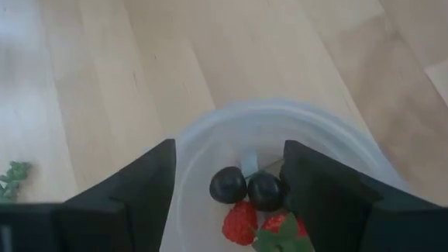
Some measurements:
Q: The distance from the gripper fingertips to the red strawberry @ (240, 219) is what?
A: 2.8 inches
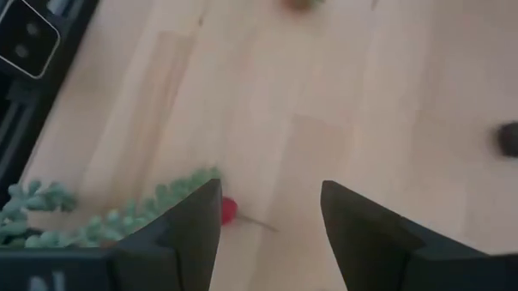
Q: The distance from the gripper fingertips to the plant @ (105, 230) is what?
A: 5.2 inches
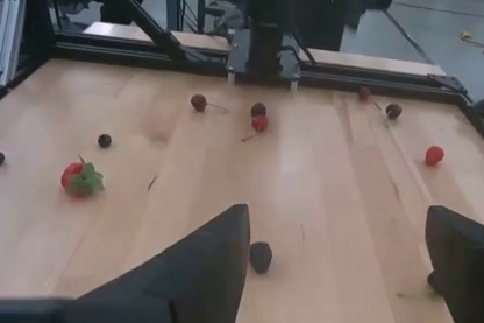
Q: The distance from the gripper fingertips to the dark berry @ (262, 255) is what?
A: 9.6 inches
